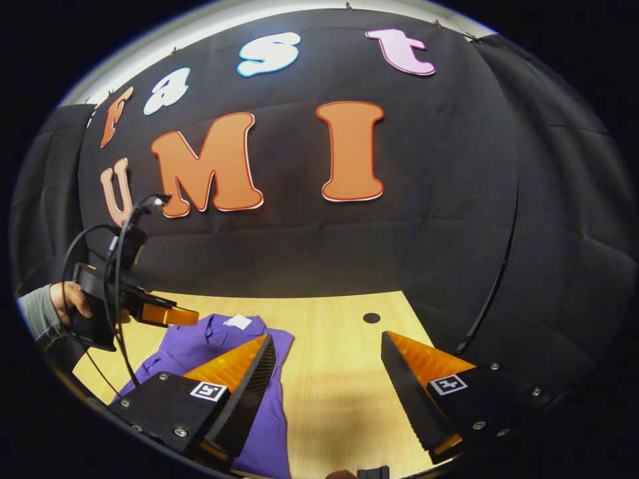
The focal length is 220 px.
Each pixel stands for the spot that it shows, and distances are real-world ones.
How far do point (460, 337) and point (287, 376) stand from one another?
835 mm

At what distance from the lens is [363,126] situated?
46.2 centimetres

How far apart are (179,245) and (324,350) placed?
0.604m

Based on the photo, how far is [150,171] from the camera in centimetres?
49.2

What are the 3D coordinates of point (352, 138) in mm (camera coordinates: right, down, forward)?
(82, -285, 478)

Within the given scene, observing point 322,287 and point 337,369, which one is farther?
point 322,287

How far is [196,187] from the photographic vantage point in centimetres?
52.3

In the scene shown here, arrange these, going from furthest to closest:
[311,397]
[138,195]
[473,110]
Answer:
[138,195], [473,110], [311,397]

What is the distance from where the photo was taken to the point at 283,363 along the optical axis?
1.453ft

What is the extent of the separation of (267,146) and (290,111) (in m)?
0.119

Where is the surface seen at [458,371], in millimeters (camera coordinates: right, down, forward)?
(71, 76, 72)

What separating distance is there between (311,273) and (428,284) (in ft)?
1.416

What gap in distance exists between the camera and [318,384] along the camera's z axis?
1.218 feet

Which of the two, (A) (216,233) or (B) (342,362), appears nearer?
(B) (342,362)

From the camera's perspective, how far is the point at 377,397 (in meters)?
0.318

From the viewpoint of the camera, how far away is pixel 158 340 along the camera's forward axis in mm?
471

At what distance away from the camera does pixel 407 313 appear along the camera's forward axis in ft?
2.037

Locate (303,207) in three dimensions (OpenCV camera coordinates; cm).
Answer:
(-4.4, -9.7, 57.3)

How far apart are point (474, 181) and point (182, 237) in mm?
960

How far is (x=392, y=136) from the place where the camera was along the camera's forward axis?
47.3 centimetres

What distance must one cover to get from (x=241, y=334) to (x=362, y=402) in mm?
397

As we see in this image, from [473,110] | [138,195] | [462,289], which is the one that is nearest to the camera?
[473,110]

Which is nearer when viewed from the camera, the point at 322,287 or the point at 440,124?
the point at 440,124
